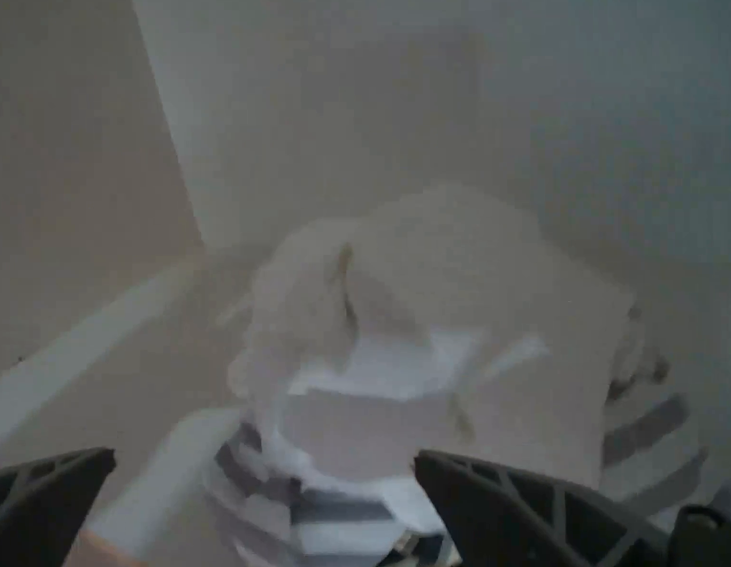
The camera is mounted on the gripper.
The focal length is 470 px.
Is the gap between the camera and the spot at (20, 83) smaller than 20 cm? True or false?
False

Checking: how far is the spot at (593, 155) from my camera right now? A rough figure will do.
~52 cm

Measure how far the spot at (680, 90) and the spot at (147, 137) are from each other. A rough figure will do.
~68 cm

Which of the spot at (330, 83) and the spot at (680, 90) is at the front, depth-wise?
The spot at (680, 90)

Distance between the spot at (593, 155) and the spot at (330, 83) please
A rough figure will do.
~32 cm

how about the spot at (147, 137), is it farther than 50 cm from the camera
True or false?
True

